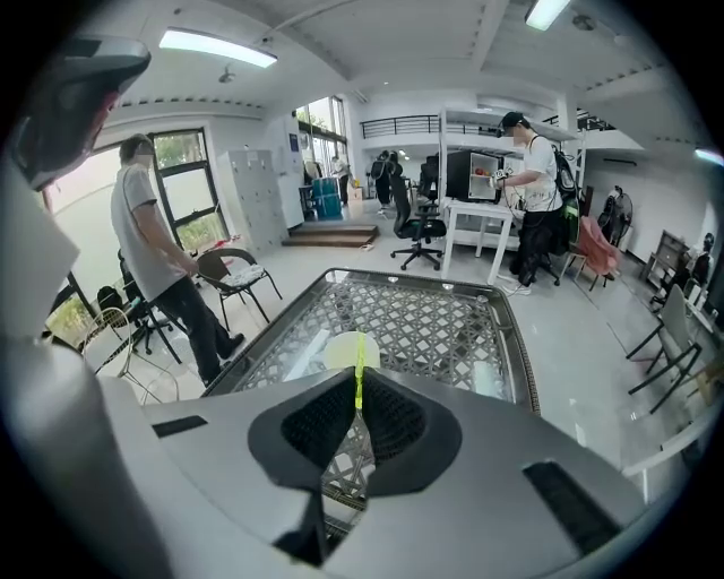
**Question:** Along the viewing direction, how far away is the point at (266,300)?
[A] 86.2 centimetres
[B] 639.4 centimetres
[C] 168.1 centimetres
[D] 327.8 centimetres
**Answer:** C

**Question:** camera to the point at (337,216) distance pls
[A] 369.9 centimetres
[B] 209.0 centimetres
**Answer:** A

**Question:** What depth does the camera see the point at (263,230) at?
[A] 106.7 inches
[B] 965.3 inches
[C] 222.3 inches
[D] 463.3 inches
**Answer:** A

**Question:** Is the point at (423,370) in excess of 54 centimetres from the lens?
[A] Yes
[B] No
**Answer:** B

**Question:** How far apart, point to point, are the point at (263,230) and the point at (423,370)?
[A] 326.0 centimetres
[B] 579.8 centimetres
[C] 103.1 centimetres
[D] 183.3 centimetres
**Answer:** A

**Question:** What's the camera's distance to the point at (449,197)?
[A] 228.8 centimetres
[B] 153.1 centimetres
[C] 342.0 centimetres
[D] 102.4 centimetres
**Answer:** B

